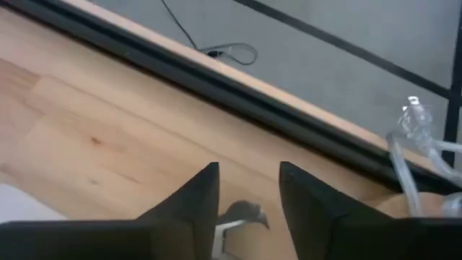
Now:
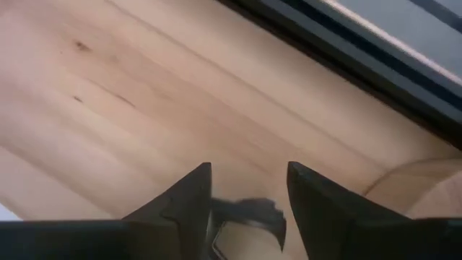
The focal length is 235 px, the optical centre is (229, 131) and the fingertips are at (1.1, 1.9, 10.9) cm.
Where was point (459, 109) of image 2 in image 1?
[375, 160]
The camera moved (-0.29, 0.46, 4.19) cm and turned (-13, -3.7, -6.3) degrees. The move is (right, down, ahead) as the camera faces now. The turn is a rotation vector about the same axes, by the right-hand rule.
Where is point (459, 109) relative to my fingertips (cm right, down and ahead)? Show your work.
Match in image 1: (375, 160)
Lens distortion: small
Corrected for the turn = (375, 160) rotated by (13, 3.7, 6.3) degrees = (394, 124)
Shift in x = 394 − 459 = -65 px
Pixels from centre = 394 − 229 = 165 px
Depth = (focal length × move right − pixels from centre × move ahead) ÷ shift = (235 × (-0.29) − 165 × 4.19) ÷ (-65) = (-68.15 − 691.35) ÷ (-65) = -759.5 ÷ (-65) = 11.7 cm
Right of the camera = (x − centre x) × depth ÷ focal length = (459 − 229) × 11.7 ÷ 235 = 11.5 cm
Down from the camera = (y − centre y) × depth ÷ focal length = (109 − 131) × 11.7 ÷ 235 = -1.1 cm
Offset = (right, down, depth) − fingertips = (11.5, -1.1, 11.7) − (1.1, 1.9, 10.9) = (10.4, -3.0, 0.8) cm
Between the fingers? no
